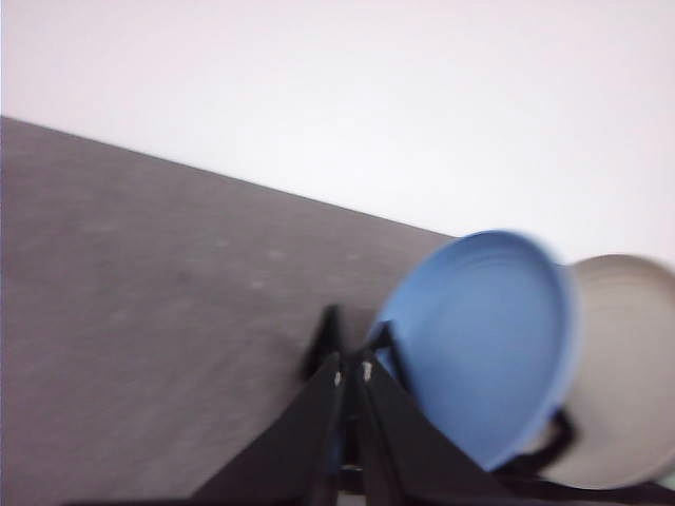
Query: i need the depth for pixel (151,426)
Result: 342 millimetres
Query: Pixel (56,57) and the blue plate at (480,353): distance?
Result: 644 millimetres
Query: How far does pixel (149,300) lie from the point of view of this shot?
Result: 449 millimetres
Query: the depth at the blue plate at (480,353)?
Result: 378 millimetres
